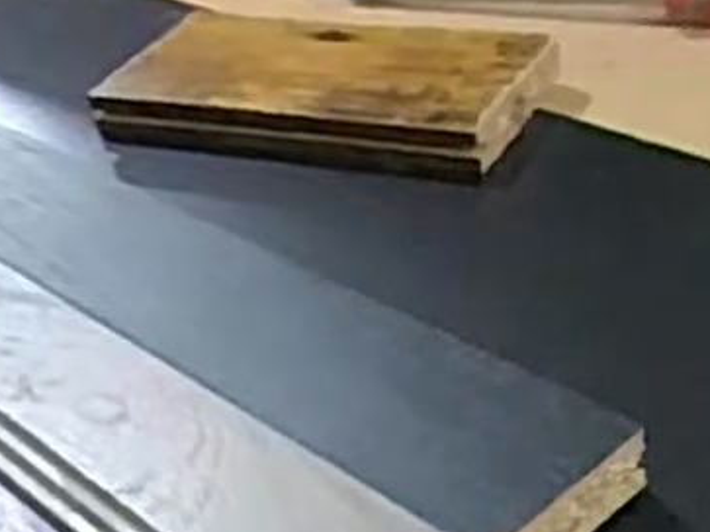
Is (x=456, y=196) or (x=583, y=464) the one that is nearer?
(x=583, y=464)

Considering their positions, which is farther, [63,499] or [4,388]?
[4,388]

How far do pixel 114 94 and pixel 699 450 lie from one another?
27.0cm

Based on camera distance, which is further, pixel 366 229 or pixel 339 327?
pixel 366 229

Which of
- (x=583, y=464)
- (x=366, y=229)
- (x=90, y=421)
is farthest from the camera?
(x=366, y=229)

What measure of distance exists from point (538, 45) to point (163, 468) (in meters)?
0.237

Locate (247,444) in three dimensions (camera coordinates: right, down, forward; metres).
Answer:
(-0.024, 0.040, 0.308)

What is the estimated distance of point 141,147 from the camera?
48.5 centimetres

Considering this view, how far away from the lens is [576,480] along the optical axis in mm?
283

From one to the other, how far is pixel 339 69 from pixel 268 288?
0.447ft

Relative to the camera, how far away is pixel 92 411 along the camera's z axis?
12.62 inches

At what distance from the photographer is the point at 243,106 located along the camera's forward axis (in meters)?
0.470

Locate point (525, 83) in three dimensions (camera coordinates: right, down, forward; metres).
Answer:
(0.057, -0.061, 0.458)

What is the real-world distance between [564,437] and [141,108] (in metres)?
0.247

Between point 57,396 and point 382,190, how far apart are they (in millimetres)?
143

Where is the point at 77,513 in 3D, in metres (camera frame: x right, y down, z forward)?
(-0.060, 0.054, 0.302)

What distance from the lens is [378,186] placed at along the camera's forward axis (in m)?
0.436

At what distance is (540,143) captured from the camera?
45.1cm

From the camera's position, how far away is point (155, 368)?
1.111 feet

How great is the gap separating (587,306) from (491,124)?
0.097 meters

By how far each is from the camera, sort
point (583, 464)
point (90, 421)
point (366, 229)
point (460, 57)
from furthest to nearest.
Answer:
point (460, 57)
point (366, 229)
point (90, 421)
point (583, 464)

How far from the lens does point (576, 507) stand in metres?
0.285

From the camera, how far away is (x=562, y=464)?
11.30 inches
